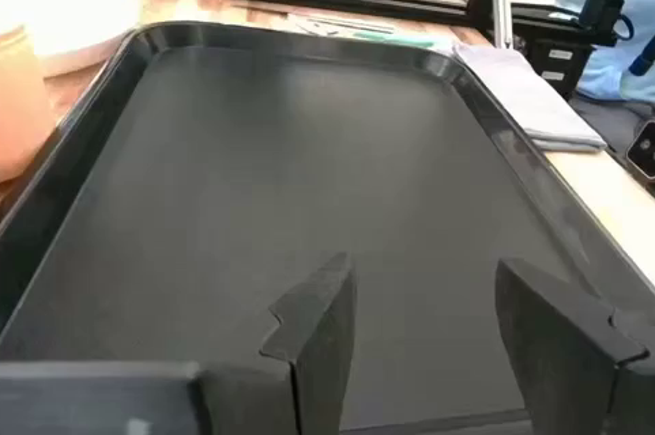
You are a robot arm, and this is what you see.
(1) Euclidean distance, fingertips → the tray near (288, 150)? I need it in mm.
Solution: 211
